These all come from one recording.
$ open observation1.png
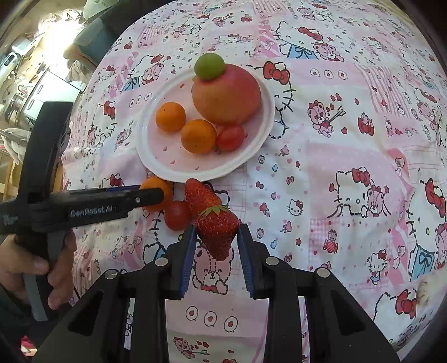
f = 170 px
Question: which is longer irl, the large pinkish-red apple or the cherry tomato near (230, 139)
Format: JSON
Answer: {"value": "large pinkish-red apple"}

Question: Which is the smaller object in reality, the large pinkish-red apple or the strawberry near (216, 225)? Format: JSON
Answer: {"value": "strawberry"}

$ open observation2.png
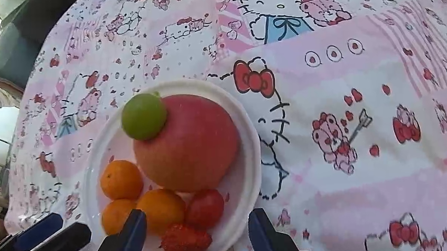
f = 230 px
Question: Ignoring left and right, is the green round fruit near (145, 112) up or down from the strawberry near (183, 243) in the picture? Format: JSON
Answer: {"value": "up"}

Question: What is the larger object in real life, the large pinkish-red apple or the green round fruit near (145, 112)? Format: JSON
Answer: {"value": "large pinkish-red apple"}

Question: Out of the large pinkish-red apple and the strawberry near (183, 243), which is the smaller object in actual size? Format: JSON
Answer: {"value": "strawberry"}

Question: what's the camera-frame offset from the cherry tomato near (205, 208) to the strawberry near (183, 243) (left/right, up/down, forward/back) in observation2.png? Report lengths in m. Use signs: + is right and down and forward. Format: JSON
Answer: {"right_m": -0.017, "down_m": 0.023, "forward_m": -0.018}

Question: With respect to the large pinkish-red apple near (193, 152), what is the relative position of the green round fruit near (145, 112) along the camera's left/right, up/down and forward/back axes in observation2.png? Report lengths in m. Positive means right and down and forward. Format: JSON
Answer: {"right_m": -0.031, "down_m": -0.026, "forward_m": -0.010}

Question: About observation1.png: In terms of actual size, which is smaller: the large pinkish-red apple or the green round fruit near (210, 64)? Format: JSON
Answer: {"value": "green round fruit"}

